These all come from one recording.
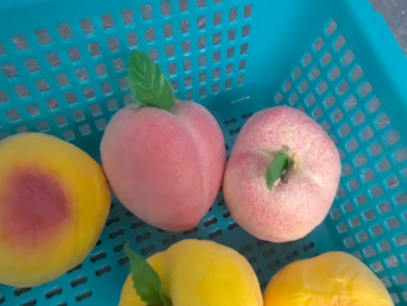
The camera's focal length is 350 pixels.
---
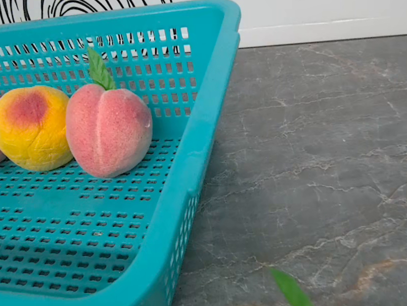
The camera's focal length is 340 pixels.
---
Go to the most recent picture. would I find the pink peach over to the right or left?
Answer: left
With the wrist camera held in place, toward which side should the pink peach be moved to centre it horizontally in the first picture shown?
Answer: left
